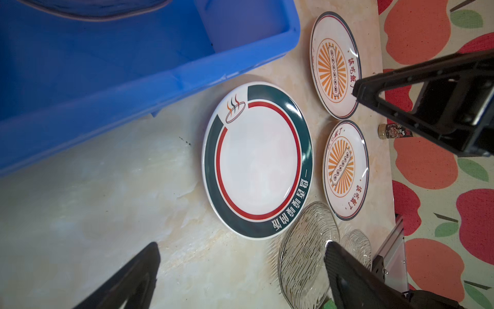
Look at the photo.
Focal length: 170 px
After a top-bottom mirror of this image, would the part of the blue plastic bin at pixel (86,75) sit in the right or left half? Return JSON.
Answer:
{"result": "left"}
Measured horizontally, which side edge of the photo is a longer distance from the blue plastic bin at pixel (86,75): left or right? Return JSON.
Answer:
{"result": "right"}
